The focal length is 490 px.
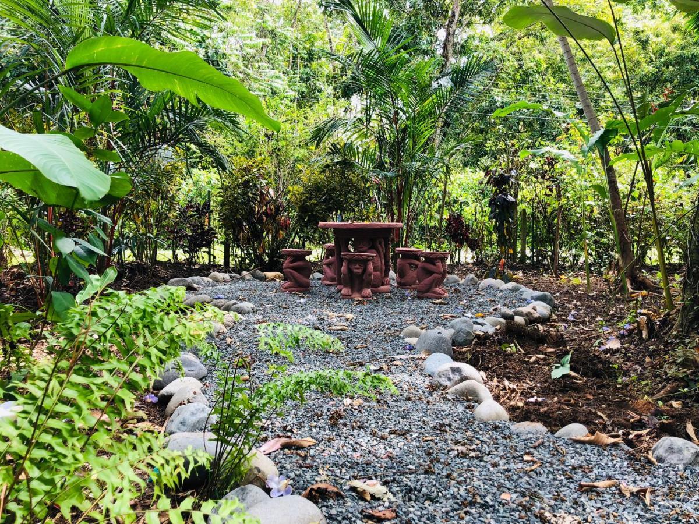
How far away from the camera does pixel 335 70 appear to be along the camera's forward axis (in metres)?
11.2

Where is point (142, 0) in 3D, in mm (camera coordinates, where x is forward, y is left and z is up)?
(3768, 1608, 2028)

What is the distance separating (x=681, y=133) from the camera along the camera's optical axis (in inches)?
416

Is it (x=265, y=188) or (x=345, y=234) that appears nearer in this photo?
(x=345, y=234)

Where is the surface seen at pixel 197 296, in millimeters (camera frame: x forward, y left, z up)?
(4223, 1320, -302)

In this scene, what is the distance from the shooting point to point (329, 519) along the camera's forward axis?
1.35 m

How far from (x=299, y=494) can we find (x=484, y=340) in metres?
2.11

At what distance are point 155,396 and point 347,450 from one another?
102 cm

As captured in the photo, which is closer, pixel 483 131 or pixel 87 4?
pixel 87 4

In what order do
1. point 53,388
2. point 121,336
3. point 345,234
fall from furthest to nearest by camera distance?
point 345,234 > point 121,336 > point 53,388

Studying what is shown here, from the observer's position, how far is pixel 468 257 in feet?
28.8

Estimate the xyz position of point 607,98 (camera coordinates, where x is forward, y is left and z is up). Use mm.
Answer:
(11055, -5872, 3722)

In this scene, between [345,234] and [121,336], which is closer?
[121,336]

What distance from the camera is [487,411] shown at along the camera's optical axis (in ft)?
6.84

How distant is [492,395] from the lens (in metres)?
2.42

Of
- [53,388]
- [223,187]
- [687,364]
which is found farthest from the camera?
[223,187]

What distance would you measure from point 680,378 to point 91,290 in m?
2.47

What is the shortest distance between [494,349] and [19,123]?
3.53m

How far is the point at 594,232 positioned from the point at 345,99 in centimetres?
612

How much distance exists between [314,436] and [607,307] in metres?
2.79

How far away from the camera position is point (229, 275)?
19.7 ft

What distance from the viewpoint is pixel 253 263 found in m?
6.51

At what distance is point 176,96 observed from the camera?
13.9 ft
